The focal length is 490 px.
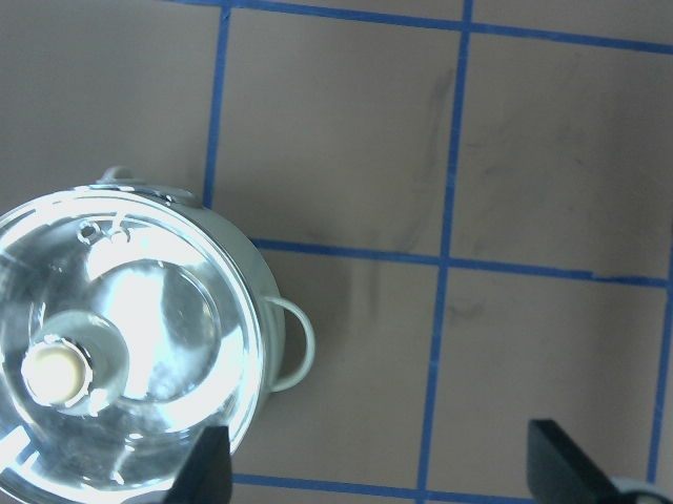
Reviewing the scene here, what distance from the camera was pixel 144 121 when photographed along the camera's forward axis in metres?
0.487

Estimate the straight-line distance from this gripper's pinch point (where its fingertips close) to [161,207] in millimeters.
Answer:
263

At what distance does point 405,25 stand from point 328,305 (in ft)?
0.961

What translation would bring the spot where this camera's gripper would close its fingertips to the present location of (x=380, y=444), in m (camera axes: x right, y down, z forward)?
(0.027, 0.141, 0.338)

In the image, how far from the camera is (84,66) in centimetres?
48.5

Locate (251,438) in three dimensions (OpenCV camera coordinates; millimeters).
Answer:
(-93, 194, 495)

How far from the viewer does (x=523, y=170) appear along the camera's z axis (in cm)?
49.4

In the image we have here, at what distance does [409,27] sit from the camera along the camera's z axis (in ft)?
1.606

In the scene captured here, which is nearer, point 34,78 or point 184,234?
point 184,234

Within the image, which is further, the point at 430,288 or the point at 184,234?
the point at 430,288

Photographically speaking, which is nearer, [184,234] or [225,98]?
[184,234]

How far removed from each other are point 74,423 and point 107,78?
32.8 cm

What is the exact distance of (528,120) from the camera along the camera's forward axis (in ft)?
1.618

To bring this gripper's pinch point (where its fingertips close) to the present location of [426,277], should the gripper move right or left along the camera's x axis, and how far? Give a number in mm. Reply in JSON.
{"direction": "right", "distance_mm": 74}

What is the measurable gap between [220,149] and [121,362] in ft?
0.771

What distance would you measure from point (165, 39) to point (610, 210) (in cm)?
48.3

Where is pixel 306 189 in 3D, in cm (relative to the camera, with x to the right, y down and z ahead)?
(-3.7, -6.0, 49.1)

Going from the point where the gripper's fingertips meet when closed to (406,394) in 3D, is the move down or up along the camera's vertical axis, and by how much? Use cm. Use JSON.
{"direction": "down", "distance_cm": 8.9}

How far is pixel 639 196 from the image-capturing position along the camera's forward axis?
49.7 centimetres

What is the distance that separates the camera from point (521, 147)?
49.4 centimetres

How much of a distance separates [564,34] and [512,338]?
315mm

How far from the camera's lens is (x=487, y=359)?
1.632 feet

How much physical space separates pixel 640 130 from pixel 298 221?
14.27 inches

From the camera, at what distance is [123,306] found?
0.427 metres

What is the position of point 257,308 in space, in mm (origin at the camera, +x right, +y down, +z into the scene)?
(-66, 46, 373)
